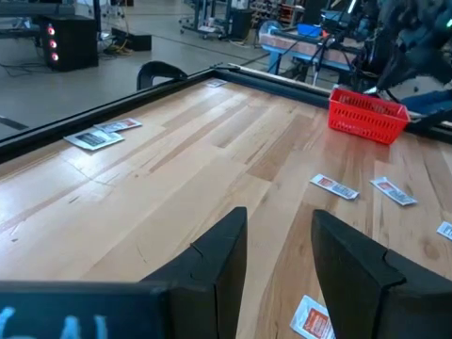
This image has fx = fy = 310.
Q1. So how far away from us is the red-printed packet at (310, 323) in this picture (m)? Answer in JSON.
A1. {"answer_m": 0.239}

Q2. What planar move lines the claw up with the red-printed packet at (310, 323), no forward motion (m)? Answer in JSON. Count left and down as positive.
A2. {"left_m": -0.031, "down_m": 0.138}

